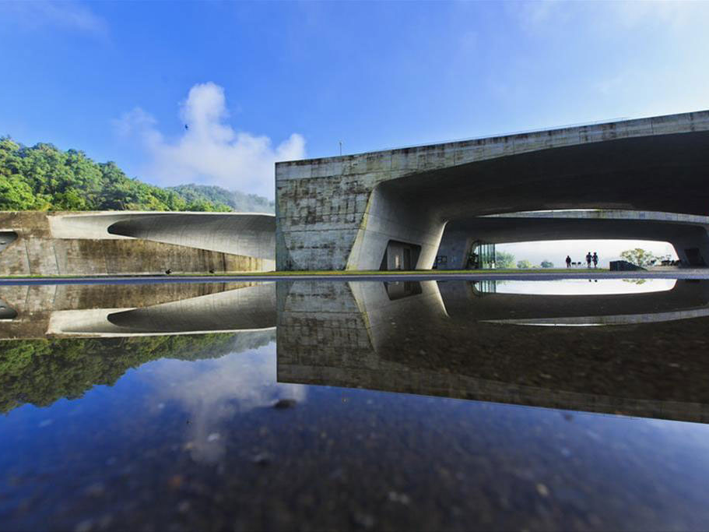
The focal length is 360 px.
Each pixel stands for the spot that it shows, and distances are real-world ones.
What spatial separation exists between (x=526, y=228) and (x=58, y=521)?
50.9 m

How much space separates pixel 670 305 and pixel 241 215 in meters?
32.6

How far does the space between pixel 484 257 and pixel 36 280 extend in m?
65.2

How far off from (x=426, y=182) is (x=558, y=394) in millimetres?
22196

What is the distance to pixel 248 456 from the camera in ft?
4.52

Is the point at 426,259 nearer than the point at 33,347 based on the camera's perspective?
No

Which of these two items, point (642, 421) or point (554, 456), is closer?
point (554, 456)

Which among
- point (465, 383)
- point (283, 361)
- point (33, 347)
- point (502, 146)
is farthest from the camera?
point (502, 146)

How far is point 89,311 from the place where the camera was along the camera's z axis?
6.87 m

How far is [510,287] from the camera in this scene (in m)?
12.2

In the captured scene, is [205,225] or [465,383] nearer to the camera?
[465,383]

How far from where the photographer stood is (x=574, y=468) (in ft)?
4.16

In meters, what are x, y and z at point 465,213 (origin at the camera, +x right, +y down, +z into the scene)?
(10.82, -5.15, 34.60)

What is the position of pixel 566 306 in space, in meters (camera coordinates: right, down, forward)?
(3.91, 0.75, 6.58)

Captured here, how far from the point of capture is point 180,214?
1250 inches

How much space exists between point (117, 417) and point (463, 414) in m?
1.78

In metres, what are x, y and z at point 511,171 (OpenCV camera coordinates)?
(9.81, -5.88, 22.21)

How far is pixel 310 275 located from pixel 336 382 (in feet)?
55.8

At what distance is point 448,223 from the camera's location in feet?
143

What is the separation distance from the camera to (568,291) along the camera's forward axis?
32.4 feet

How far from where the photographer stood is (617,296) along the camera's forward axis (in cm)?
825

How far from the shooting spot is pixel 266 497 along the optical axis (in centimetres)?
111

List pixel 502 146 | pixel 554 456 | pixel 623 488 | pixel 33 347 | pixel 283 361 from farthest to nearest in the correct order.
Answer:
pixel 502 146
pixel 33 347
pixel 283 361
pixel 554 456
pixel 623 488
